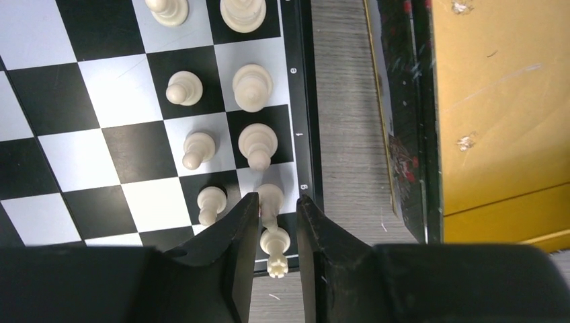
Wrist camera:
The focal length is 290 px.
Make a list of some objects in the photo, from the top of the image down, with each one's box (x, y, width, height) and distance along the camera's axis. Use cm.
- black and white chessboard: [0, 0, 322, 270], 14.4 cm
- yellow box: [366, 0, 204, 252], 16.2 cm
- white chess piece: [232, 64, 42, 48], 13.3 cm
- white chess piece: [166, 71, 37, 35], 12.8 cm
- white chess piece: [238, 123, 40, 49], 14.4 cm
- white chess piece: [183, 133, 33, 37], 14.2 cm
- white chess piece: [257, 184, 27, 48], 16.4 cm
- white chess piece: [197, 186, 30, 41], 15.6 cm
- white chess piece: [260, 227, 31, 51], 16.6 cm

